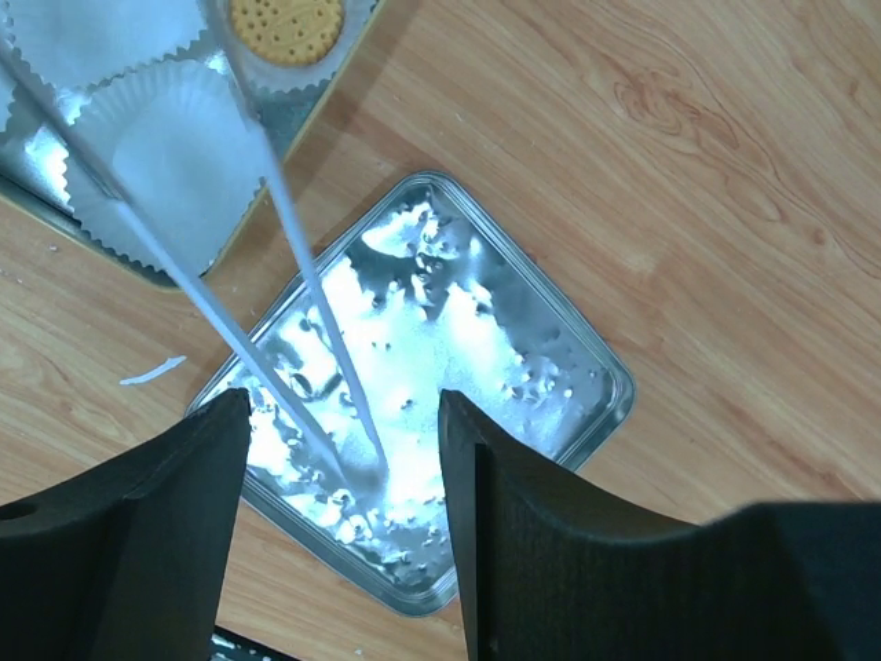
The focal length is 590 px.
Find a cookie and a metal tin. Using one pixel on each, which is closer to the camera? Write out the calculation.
Cookie: at (288, 28), depth ~ 26.0 cm
Metal tin: at (459, 320), depth ~ 31.3 cm
Depths: 26.0 < 31.3
Answer: cookie
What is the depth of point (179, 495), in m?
0.096
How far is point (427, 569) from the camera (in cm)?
33.7
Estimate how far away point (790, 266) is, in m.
0.346
